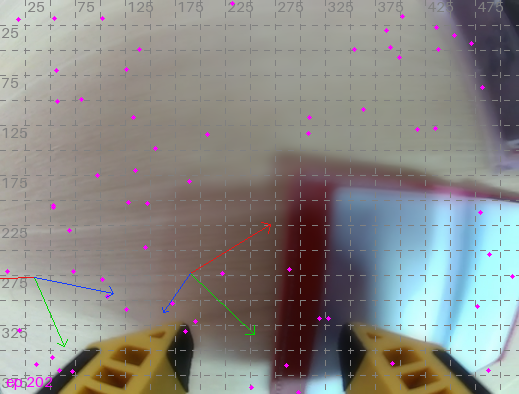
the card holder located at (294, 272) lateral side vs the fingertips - Right
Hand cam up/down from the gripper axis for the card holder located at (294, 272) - Up
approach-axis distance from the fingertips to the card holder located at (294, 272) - 0.8 inches
